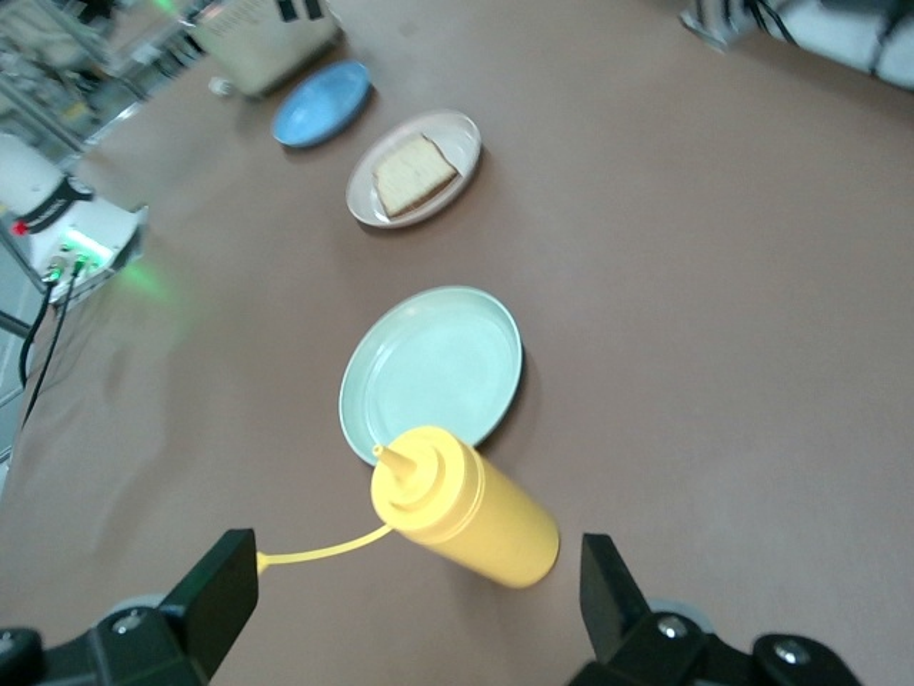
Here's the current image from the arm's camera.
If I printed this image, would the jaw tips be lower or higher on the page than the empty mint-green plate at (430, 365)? Lower.
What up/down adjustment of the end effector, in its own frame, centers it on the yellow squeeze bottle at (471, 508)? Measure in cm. Down: 4.4 cm.
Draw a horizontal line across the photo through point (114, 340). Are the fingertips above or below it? Below.
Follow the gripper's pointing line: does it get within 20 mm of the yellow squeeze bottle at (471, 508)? No.
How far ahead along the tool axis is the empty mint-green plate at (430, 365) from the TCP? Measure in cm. 39.7 cm.
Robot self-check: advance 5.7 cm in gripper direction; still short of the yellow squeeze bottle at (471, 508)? Yes.
